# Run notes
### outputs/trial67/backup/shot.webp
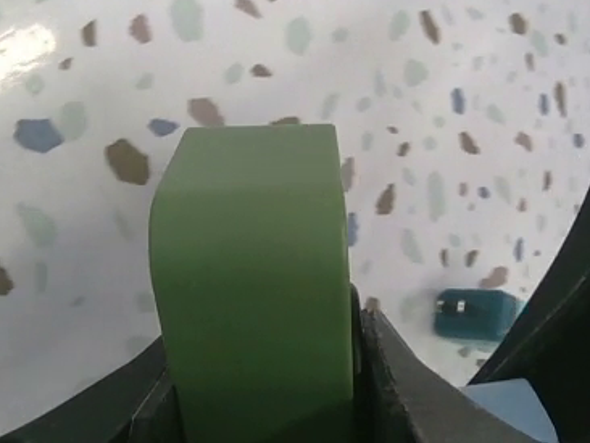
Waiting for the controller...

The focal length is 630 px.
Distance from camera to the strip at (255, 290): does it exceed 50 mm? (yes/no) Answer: yes
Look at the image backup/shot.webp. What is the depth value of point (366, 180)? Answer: approximately 311 mm
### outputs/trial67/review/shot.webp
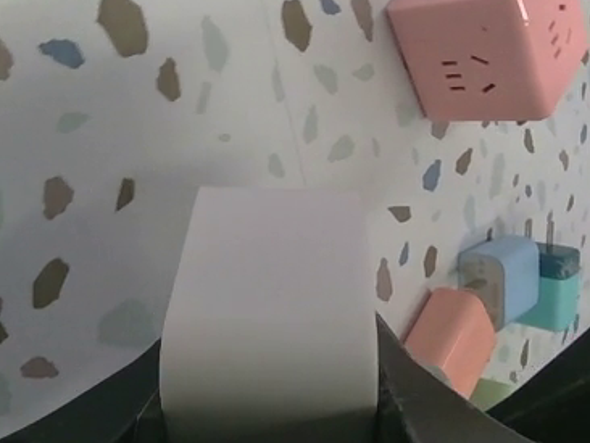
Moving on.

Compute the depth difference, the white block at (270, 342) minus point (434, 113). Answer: approximately -200 mm
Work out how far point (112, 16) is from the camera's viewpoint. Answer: approximately 174 mm
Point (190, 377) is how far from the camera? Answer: approximately 87 mm
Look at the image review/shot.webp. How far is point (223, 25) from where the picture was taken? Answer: approximately 202 mm
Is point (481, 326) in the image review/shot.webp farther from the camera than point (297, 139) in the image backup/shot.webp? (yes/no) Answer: yes
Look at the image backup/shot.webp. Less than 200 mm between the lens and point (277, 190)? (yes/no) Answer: yes
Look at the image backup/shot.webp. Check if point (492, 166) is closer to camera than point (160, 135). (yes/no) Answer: no
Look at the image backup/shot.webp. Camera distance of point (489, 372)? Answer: approximately 161 mm
